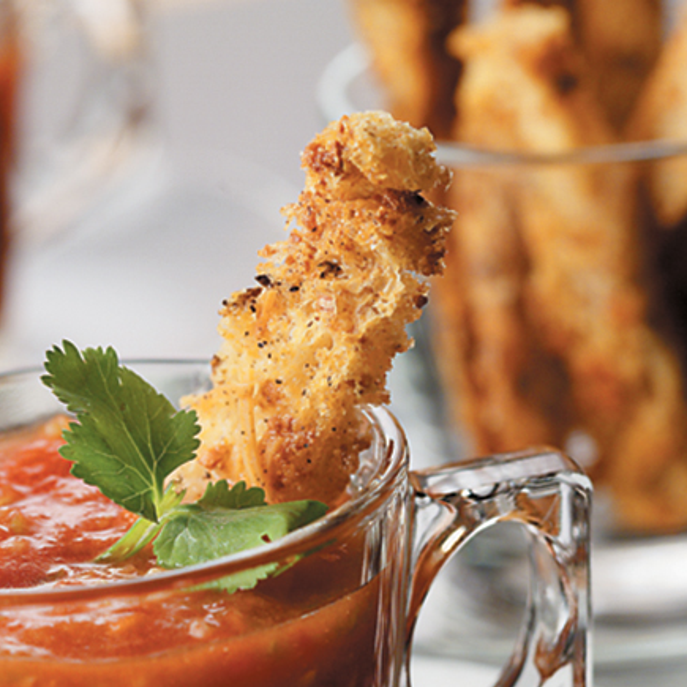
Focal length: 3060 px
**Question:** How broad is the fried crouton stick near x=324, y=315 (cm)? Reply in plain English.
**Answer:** A gripper closing on the fried crouton stick near x=324, y=315 needs an opening of about 1.7 centimetres.

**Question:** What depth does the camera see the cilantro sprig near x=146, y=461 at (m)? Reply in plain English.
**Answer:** Relative to the camera, the cilantro sprig near x=146, y=461 sits at a depth of 0.300 metres.

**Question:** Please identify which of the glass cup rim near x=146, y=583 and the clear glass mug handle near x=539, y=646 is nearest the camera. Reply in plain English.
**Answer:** Of the glass cup rim near x=146, y=583 and the clear glass mug handle near x=539, y=646, the camera is closer to the glass cup rim.

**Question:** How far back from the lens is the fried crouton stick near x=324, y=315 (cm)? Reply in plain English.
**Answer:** The range from the camera to the fried crouton stick near x=324, y=315 is 30.2 centimetres.

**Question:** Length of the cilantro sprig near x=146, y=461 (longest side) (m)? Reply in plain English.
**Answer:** Tip to tip, the cilantro sprig near x=146, y=461 measures about 0.030 metres.

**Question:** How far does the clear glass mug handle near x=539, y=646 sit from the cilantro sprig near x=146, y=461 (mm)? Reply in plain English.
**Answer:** The direct distance between the cilantro sprig near x=146, y=461 and the clear glass mug handle near x=539, y=646 works out to 53 millimetres.

